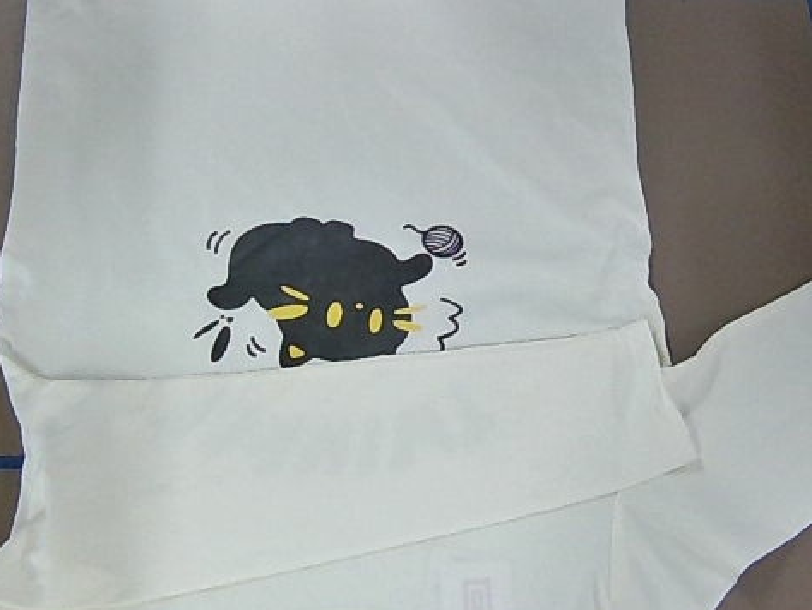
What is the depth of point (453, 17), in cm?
99.3
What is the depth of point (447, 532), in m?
0.807
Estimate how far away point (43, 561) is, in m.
0.768
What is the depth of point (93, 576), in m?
0.773
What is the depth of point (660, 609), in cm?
79.4
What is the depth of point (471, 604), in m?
0.788
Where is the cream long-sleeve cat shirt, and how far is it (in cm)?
(348, 396), 84.1 cm
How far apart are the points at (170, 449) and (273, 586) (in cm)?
12.0
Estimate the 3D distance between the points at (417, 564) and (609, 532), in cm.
13.3
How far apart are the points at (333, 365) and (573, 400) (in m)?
0.174
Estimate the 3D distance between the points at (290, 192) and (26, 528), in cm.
31.3
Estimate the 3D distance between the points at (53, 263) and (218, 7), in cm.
25.9
